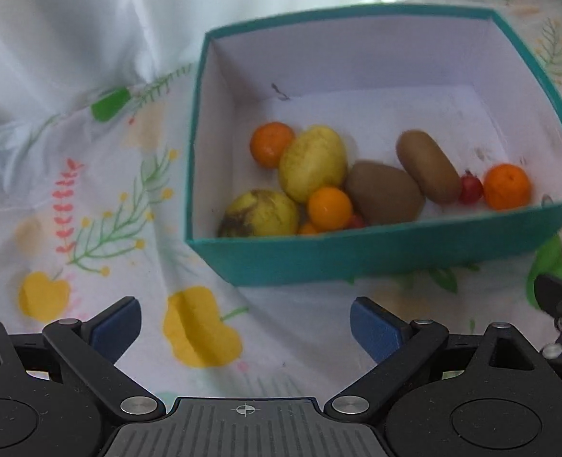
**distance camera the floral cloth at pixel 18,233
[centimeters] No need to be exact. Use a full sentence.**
From the lens, the floral cloth at pixel 18,233 is about 34cm away.

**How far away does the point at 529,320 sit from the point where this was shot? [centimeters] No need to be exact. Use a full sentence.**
Along the camera's viewing axis, the point at 529,320 is 25cm out.

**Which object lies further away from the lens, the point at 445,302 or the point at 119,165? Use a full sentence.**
Comparing the point at 445,302 with the point at 119,165, the object at greater depth is the point at 119,165.

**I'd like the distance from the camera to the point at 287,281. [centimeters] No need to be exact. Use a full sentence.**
From where the picture was taken, the point at 287,281 is about 29cm away.

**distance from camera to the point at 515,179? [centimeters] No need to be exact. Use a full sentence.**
The point at 515,179 appears at a camera distance of 26cm.

